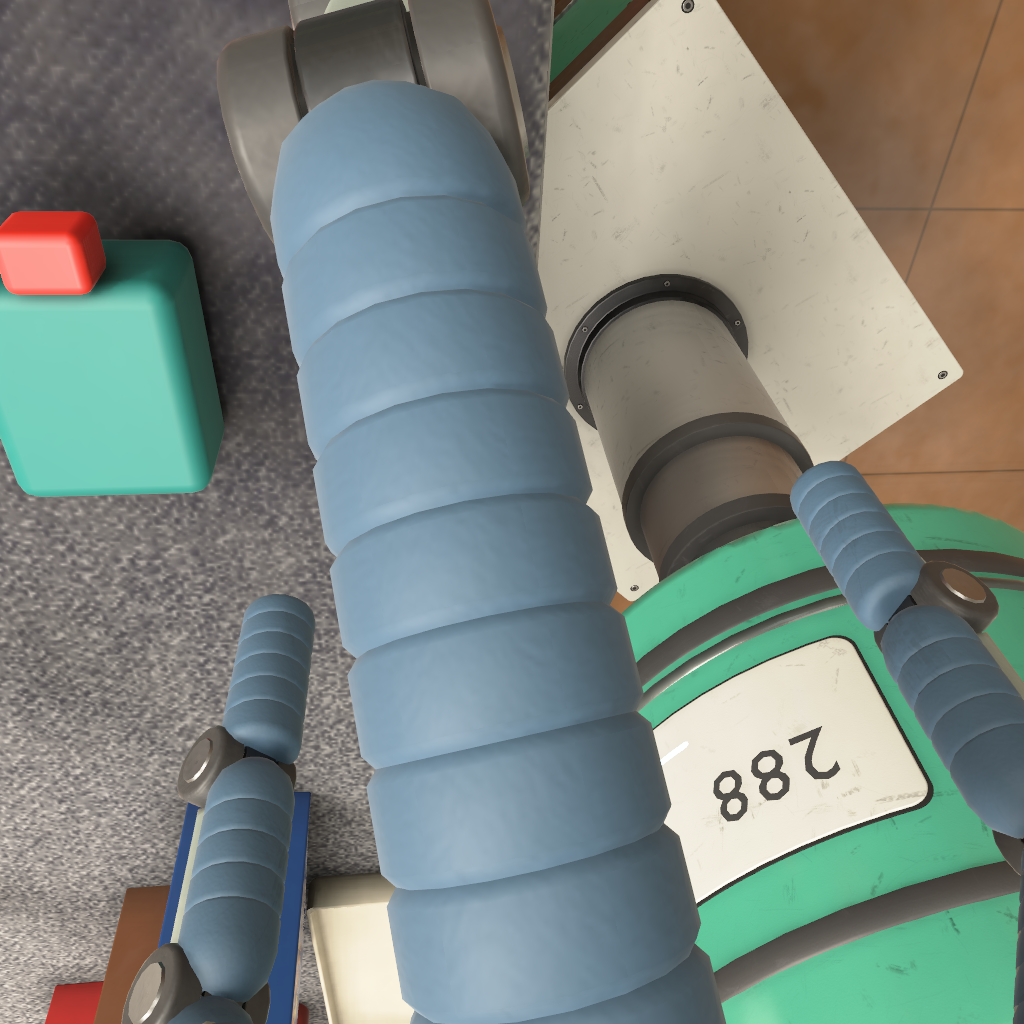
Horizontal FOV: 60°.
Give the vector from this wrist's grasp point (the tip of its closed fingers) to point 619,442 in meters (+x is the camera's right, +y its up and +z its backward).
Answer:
(0.095, 0.043, -0.604)

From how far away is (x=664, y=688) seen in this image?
0.451 meters

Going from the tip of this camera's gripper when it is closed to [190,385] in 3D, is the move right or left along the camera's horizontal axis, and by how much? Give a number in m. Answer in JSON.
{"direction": "left", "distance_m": 0.145}

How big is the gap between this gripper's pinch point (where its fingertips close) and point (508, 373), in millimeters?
128

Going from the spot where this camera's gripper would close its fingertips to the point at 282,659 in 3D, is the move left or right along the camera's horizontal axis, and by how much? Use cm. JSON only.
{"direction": "left", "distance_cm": 4.7}

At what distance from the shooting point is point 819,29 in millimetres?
1047

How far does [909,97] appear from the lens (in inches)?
43.57

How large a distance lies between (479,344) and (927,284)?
1.404m

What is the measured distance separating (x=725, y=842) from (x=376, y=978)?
64.4 centimetres

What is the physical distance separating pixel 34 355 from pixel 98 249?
0.054 metres

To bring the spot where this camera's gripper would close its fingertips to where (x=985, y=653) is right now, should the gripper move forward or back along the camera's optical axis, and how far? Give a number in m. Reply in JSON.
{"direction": "back", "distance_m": 0.028}

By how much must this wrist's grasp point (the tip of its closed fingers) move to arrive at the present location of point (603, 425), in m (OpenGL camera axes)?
(0.086, 0.063, -0.655)

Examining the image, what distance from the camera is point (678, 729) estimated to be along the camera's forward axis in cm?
42.9

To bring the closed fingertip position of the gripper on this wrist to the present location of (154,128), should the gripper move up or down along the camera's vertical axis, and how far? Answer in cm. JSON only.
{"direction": "up", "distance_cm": 14.6}

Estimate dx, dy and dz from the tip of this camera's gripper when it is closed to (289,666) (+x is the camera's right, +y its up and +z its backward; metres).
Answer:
(-0.046, -0.050, -0.007)

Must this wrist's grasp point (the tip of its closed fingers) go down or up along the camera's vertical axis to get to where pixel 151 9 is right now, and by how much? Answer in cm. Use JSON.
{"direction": "up", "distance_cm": 18.1}

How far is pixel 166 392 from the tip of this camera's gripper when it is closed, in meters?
0.266

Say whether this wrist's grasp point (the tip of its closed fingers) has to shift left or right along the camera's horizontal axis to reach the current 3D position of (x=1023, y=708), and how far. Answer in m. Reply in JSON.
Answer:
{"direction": "right", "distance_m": 0.080}

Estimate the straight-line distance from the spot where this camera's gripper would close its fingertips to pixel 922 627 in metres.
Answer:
0.084

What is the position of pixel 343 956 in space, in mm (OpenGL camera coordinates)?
(-162, -427, -849)
